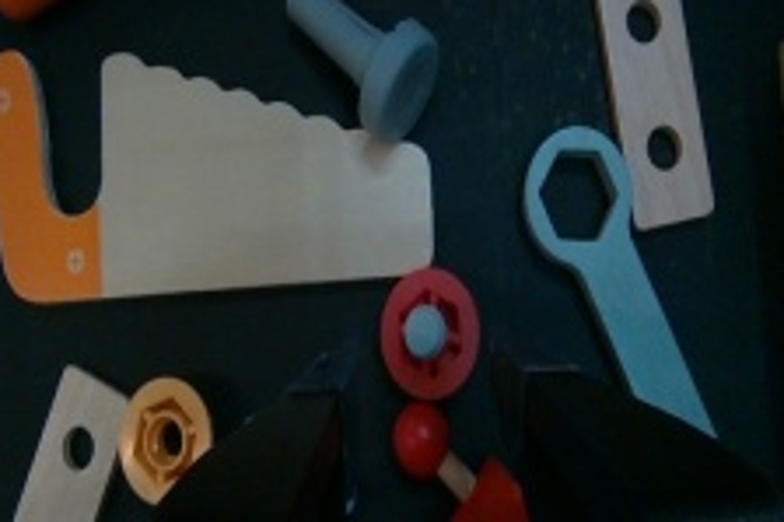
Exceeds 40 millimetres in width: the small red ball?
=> No.
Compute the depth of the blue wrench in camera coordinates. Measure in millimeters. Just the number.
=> 193
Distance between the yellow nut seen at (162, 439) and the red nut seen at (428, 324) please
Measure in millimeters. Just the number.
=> 103
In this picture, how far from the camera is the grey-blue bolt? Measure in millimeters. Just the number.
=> 180
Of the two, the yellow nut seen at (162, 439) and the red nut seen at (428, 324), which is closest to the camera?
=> red nut
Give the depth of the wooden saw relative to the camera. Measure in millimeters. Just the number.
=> 200
